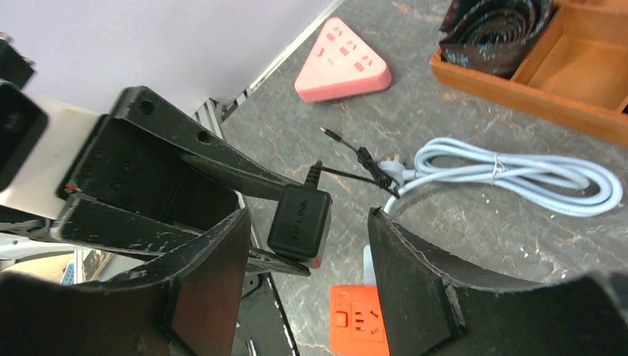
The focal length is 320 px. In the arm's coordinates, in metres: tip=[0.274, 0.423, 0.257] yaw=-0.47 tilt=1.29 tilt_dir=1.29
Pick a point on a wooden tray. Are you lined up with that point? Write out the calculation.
Wooden tray: at (566, 87)
Going straight down, the gripper lands at: (322, 219)
Error right in the picture ≈ 0.147 m
Error up in the picture ≈ 0.156 m
Picture right, in the arm's axes = (cos(yaw), sin(yaw)) = (cos(-0.47), sin(-0.47)) = (0.892, -0.453)
Picture up, in the arm's axes = (-sin(yaw), cos(yaw)) = (0.453, 0.892)
Move = error right × picture right + error up × picture up = 0.147 × (0.892, -0.453) + 0.156 × (0.453, 0.892) = (0.202, 0.073) m
Target = tip + move = (0.274, 0.423) + (0.202, 0.073) = (0.476, 0.496) m
Length of the move = √(0.202² + 0.073²) = 0.215 m
Lined up (within 0.02 m)? 0.215 ≥ 0.02, so no
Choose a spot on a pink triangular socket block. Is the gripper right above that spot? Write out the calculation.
Pink triangular socket block: at (345, 70)
Going straight down, the gripper lands at: (322, 219)
Error right in the picture ≈ -0.078 m, ignoring height (the point only appears right of the landing spot because of the viewpoint)
Error up in the picture ≈ 0.250 m
Picture right, in the arm's axes = (cos(yaw), sin(yaw)) = (cos(-0.47), sin(-0.47)) = (0.892, -0.453)
Picture up, in the arm's axes = (-sin(yaw), cos(yaw)) = (0.453, 0.892)
Move = error right × picture right + error up × picture up = -0.078 × (0.892, -0.453) + 0.250 × (0.453, 0.892) = (0.044, 0.258) m
Target = tip + move = (0.274, 0.423) + (0.044, 0.258) = (0.318, 0.681) m
Length of the move = √(0.044² + 0.258²) = 0.262 m
Lined up (within 0.02 m)? 0.262 ≥ 0.02, so no
